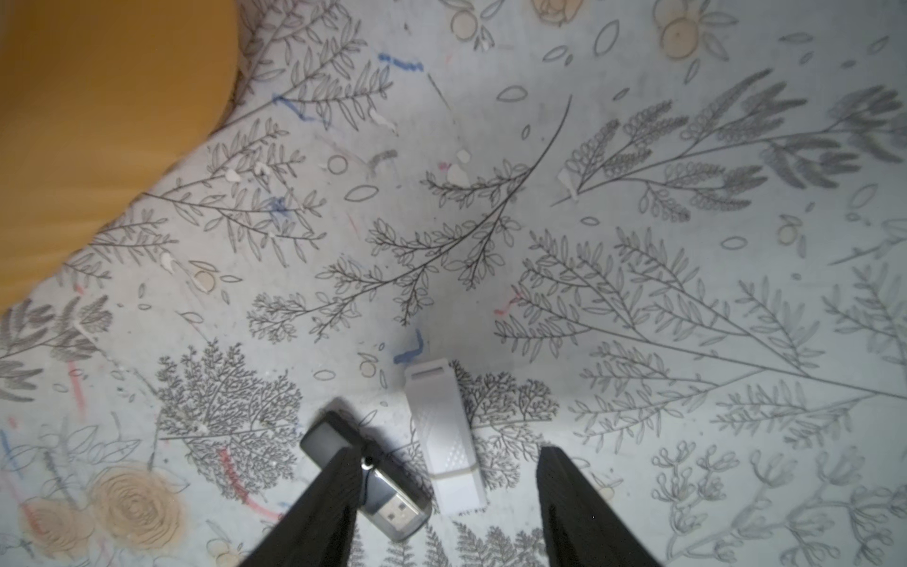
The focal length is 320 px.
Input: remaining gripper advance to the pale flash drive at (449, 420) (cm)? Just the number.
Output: 1.5
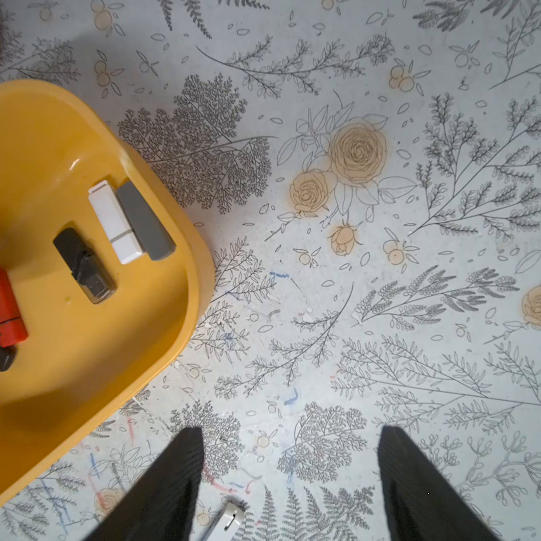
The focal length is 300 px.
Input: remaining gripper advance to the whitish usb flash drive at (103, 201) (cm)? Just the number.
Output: 14.7
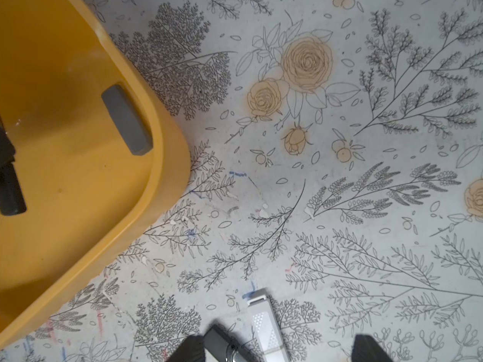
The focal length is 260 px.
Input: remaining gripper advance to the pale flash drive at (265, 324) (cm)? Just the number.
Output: 7.3
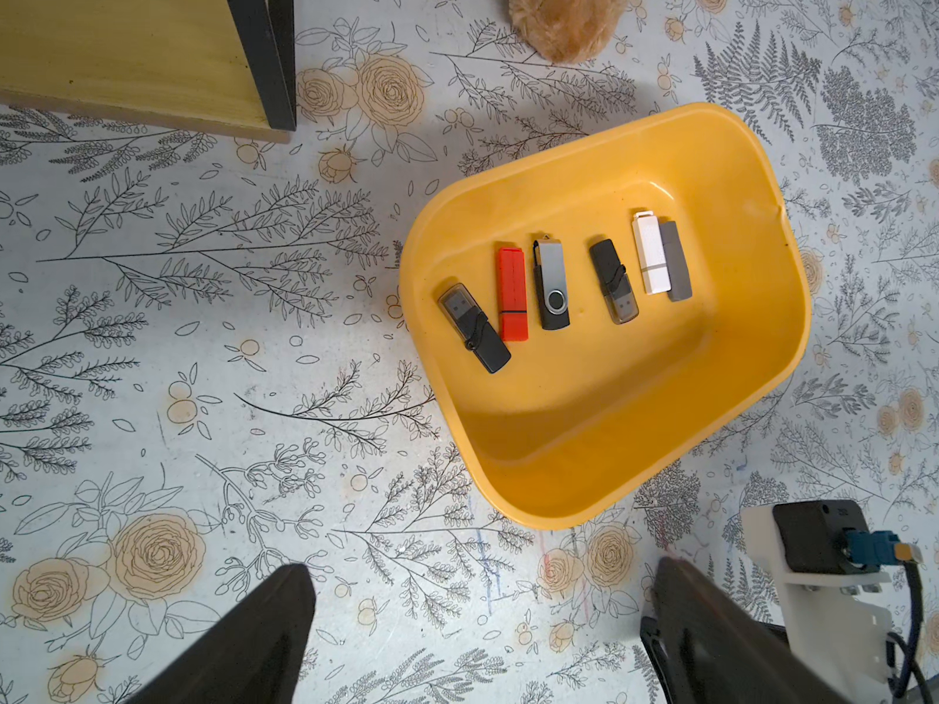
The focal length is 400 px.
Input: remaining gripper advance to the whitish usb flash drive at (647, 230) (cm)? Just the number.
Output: 22.7
